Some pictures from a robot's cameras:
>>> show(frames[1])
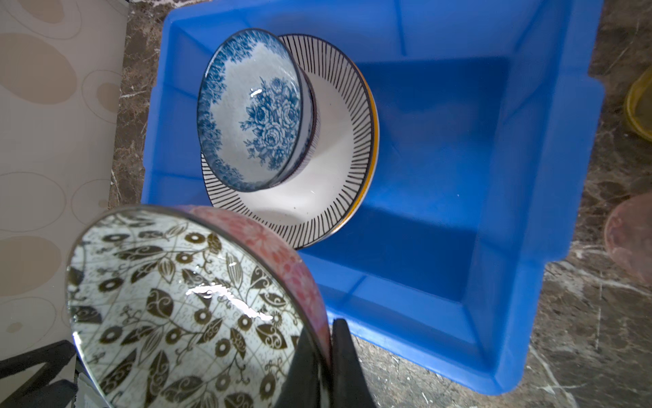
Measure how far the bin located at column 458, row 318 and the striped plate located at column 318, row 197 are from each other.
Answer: I'd say 0.159 m.
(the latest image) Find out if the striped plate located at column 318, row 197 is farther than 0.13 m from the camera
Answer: yes
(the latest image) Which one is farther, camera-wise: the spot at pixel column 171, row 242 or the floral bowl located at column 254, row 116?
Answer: The farther one is the floral bowl located at column 254, row 116.
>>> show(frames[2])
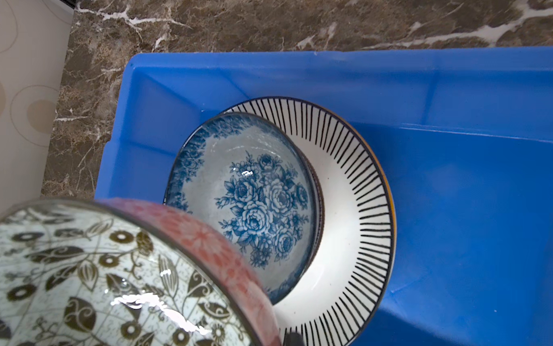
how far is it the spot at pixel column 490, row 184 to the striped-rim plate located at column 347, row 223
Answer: Roughly 0.111 m in a straight line.
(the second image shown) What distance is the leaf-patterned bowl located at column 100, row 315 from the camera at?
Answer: Around 0.124 m.
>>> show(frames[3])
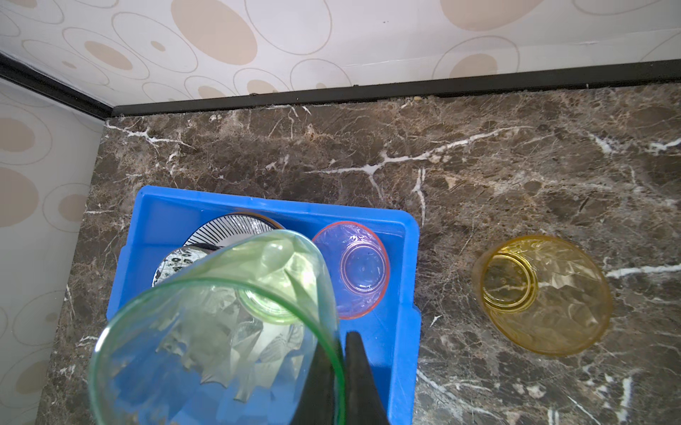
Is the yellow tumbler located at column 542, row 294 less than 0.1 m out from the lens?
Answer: no
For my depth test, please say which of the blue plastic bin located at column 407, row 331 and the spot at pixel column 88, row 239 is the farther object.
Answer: That's the spot at pixel column 88, row 239.
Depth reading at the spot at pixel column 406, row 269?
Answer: The camera is 0.207 m from the spot at pixel column 406, row 269.
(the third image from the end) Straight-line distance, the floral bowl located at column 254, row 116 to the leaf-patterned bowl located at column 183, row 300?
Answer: It's about 0.168 m.
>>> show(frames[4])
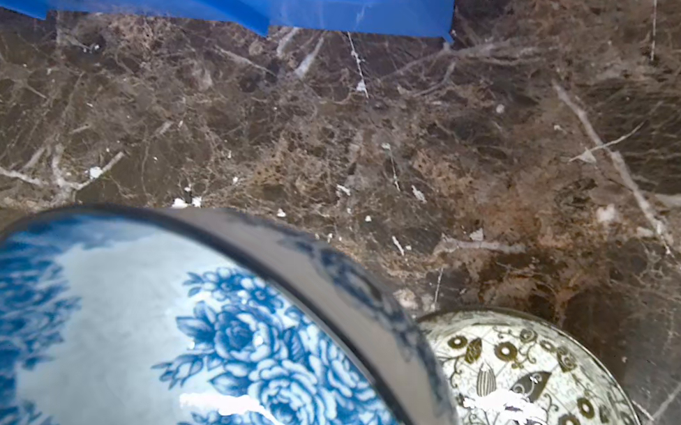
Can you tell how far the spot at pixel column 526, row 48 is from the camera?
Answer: That's 0.207 m.
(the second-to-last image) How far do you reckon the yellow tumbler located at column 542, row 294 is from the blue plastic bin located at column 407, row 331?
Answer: I get 0.161 m.
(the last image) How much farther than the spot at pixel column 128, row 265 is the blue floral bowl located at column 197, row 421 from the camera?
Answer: by 0.025 m
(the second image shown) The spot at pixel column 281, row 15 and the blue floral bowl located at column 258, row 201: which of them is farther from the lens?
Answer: The more distant is the spot at pixel column 281, row 15.
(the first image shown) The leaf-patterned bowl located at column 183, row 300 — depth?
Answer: That's 0.130 m.
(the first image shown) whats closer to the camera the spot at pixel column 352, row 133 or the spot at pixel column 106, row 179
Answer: The spot at pixel column 352, row 133 is nearer the lens.
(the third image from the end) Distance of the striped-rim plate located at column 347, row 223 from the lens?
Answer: Roughly 0.214 m.
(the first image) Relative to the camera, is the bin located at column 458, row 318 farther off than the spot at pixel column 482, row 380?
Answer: yes
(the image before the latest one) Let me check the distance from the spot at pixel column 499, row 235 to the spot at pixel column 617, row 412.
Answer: About 0.180 m apart.
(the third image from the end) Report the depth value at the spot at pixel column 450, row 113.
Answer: Roughly 0.194 m.
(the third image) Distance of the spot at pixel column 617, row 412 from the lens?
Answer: Somewhere near 0.226 m.
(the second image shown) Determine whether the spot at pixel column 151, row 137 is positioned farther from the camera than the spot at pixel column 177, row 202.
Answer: yes
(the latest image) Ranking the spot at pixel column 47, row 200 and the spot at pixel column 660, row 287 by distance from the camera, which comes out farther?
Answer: The spot at pixel column 47, row 200 is the farther one.
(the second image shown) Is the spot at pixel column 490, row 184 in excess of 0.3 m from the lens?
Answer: no
